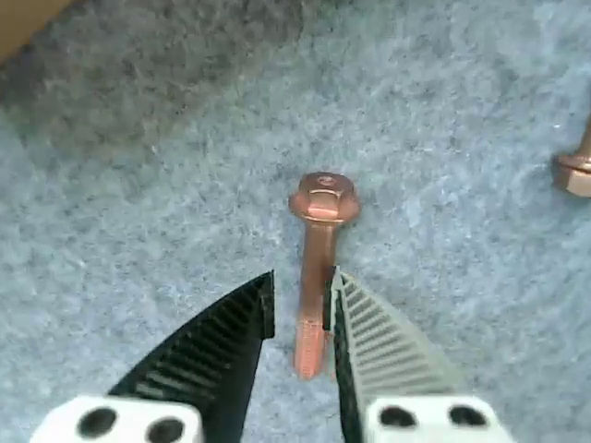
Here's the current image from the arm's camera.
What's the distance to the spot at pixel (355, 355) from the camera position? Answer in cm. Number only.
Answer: 9.1
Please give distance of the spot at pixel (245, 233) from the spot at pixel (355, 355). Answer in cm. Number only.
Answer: 5.2
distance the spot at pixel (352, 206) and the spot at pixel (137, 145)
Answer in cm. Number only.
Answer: 6.2
